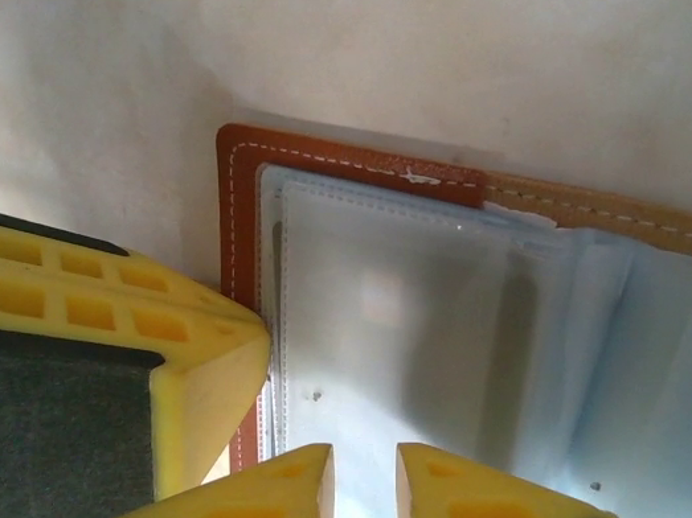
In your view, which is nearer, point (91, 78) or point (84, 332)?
point (84, 332)

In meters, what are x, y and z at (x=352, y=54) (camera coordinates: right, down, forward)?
(0.001, -0.037, 0.094)

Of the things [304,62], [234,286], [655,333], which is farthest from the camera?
[234,286]

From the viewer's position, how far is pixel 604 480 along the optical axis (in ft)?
0.276

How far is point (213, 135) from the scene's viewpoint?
117 millimetres

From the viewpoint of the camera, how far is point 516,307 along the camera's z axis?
83 millimetres

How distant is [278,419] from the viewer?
12.5 cm

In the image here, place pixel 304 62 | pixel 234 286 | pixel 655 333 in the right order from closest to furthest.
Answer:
pixel 655 333
pixel 304 62
pixel 234 286

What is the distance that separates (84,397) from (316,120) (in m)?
0.063

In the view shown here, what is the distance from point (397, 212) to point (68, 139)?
0.337ft

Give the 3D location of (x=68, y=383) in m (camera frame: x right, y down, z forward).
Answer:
(-0.039, 0.018, 0.074)

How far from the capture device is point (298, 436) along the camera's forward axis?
12.3 cm

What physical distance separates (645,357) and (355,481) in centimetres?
6.9

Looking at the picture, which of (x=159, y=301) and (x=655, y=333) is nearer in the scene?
(x=655, y=333)

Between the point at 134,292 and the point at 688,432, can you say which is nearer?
the point at 688,432

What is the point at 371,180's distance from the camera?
0.095 m

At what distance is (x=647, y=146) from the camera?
2.95 inches

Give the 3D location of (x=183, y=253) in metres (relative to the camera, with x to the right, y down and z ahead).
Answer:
(-0.042, -0.001, 0.135)

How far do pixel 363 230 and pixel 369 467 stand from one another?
54 mm

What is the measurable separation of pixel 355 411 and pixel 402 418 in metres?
0.011

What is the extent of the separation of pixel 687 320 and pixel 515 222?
0.029 metres

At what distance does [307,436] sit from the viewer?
121 mm

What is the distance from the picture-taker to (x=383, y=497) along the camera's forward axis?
0.114m
